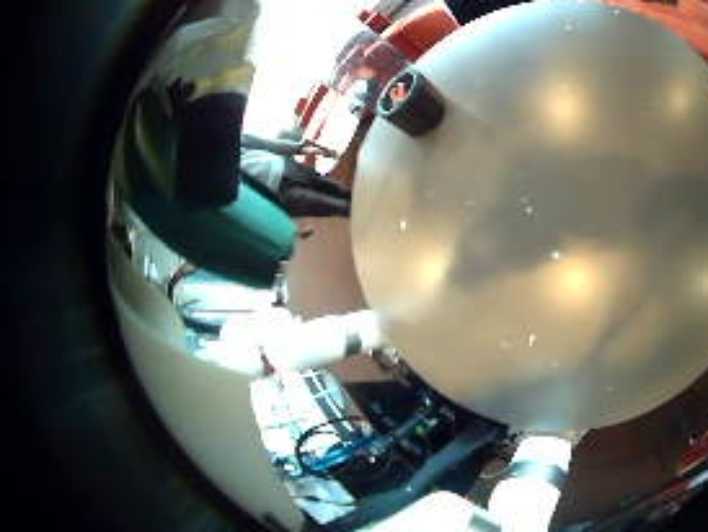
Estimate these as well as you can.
The camera sees the spot at (559, 176) at a depth of 12.3 cm.
When the spot at (450, 303) and the spot at (626, 218) are compared by camera distance, the farther is the spot at (450, 303).
Looking through the camera, the spot at (373, 251) is about 46.8 cm away.
The spot at (616, 138) sits 4.1 cm from the camera.
Judging by eye, the spot at (559, 220) is 13.2 cm from the camera.
The vector from the spot at (626, 218) to the spot at (559, 176) has a length of 10.3 cm.
